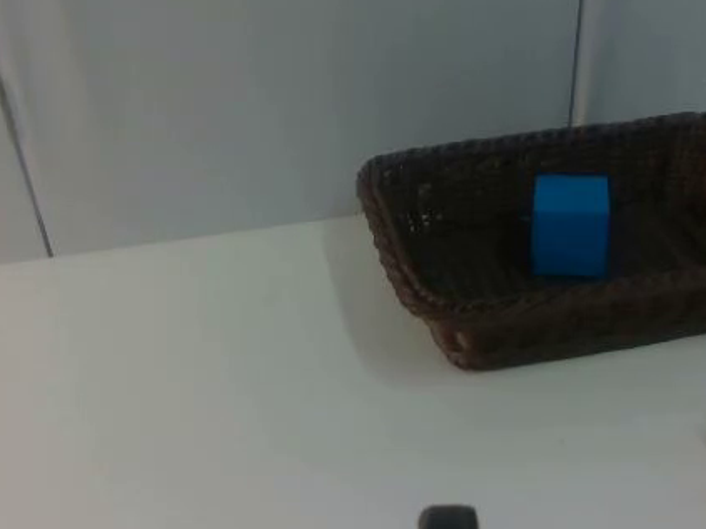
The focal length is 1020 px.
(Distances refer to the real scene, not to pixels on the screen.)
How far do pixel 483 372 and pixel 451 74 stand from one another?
22.6 centimetres

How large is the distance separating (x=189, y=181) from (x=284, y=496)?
27.1cm

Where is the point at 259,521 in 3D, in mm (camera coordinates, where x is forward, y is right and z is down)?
(556, -51, 140)

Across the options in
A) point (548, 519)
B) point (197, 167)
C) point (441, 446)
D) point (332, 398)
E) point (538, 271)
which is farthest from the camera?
point (197, 167)

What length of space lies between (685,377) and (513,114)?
0.245 meters

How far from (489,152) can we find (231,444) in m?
0.279

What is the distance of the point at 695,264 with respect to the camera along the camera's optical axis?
0.699 metres

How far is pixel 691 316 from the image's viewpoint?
0.636 metres

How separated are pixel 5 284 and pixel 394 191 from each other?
0.924 ft

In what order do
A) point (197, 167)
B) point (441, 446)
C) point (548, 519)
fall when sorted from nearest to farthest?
1. point (548, 519)
2. point (441, 446)
3. point (197, 167)

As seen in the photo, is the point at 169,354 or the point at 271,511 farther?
the point at 169,354

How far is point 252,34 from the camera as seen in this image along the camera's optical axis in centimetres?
69.0

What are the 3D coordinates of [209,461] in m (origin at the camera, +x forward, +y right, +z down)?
(0.594, -0.083, 0.114)

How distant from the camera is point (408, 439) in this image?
599mm

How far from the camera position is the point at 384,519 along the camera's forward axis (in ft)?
1.812

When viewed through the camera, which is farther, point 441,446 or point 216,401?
point 216,401

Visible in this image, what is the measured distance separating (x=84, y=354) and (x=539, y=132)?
35.1cm

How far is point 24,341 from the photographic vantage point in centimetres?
69.0

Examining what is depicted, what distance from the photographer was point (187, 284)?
732 millimetres

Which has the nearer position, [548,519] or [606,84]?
[548,519]

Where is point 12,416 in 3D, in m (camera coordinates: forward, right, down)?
(0.633, -0.205, 0.092)

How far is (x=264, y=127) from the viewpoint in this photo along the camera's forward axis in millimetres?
732

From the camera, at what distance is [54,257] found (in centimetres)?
76.4
